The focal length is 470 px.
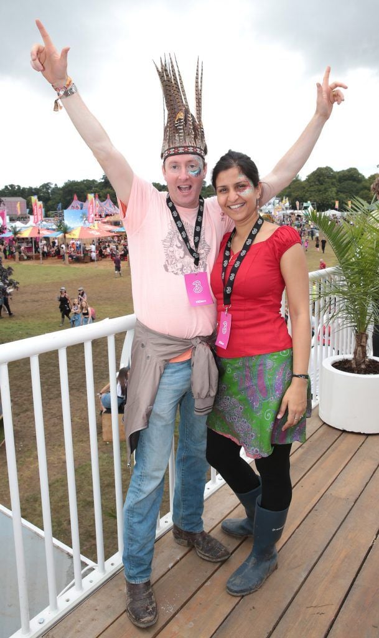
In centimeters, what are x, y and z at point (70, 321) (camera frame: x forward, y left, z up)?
(1304, 332, -8)

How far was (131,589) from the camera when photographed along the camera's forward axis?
170 cm

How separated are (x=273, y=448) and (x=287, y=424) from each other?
11 centimetres

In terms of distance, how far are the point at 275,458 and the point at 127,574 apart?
682 millimetres

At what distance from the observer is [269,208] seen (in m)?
45.4

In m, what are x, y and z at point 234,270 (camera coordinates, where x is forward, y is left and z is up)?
(1.59, -0.15, 0.16)

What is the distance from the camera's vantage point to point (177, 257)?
64.4 inches

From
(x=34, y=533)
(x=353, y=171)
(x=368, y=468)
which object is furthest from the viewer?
(x=353, y=171)

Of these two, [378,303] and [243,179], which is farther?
[378,303]

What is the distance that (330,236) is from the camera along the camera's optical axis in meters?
3.15

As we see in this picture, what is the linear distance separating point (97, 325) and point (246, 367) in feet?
1.78

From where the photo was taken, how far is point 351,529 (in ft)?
6.96

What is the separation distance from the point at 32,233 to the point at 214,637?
31.3 metres

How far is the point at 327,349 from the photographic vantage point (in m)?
3.91

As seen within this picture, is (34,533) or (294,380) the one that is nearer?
(294,380)

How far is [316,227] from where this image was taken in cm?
331

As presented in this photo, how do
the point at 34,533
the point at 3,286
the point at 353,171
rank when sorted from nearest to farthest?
the point at 34,533 < the point at 3,286 < the point at 353,171

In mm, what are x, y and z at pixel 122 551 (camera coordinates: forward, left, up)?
(1899, 272, -938)

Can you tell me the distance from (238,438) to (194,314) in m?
0.49

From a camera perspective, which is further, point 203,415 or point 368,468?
point 368,468

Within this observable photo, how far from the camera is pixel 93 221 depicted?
32.5m

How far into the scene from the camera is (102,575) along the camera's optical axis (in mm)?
1842

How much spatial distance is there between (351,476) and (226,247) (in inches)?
62.8
